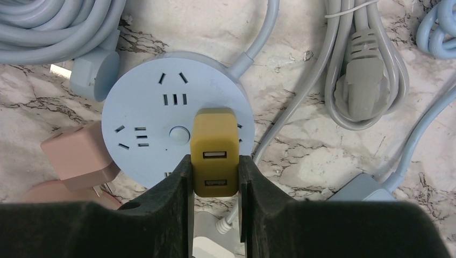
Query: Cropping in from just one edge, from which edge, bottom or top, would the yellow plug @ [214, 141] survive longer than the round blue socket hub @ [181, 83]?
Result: top
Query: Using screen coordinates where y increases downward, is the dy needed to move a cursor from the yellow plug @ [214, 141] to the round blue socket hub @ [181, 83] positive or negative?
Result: negative
